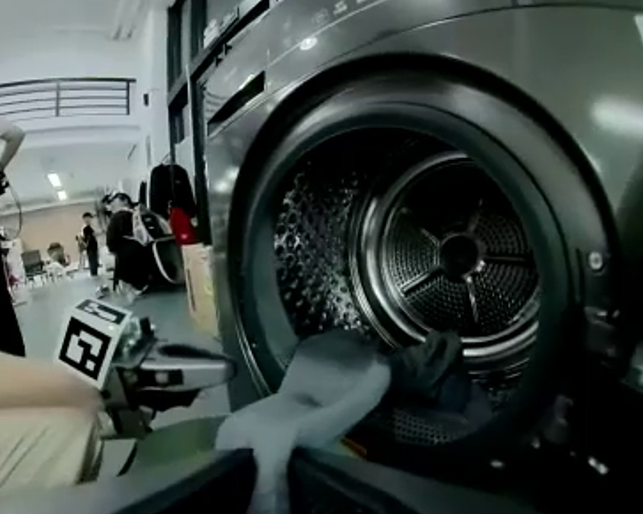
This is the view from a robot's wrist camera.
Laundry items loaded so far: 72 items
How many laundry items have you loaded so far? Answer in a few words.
72 items
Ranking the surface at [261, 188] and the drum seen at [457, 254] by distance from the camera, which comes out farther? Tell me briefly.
The drum seen at [457, 254] is farther.
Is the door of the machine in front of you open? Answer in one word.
Yes
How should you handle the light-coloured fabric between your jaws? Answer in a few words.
Grip it firmly and avoid snagging it.
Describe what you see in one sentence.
A gripper holds a pale cloth at the opening of a dark front-loading laundry machine with a metal drum, while people and a second gripper with a black-and-white marker appear to the left.
